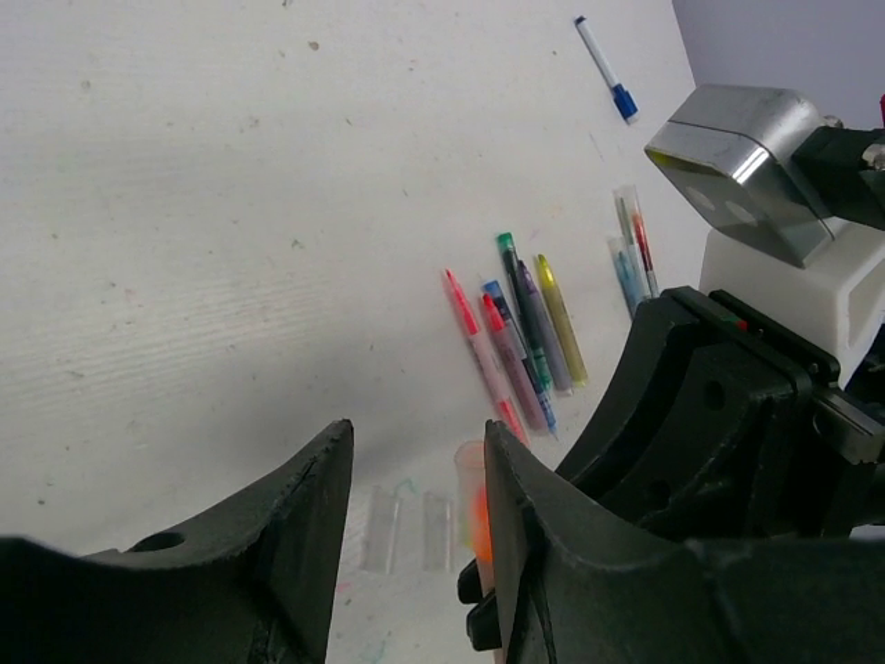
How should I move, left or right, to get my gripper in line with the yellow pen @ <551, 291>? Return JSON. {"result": "right"}
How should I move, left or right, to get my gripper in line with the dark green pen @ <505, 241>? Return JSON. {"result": "right"}
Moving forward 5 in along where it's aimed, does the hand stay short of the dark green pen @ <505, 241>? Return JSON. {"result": true}
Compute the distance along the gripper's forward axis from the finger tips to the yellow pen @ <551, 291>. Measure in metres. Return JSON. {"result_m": 0.214}
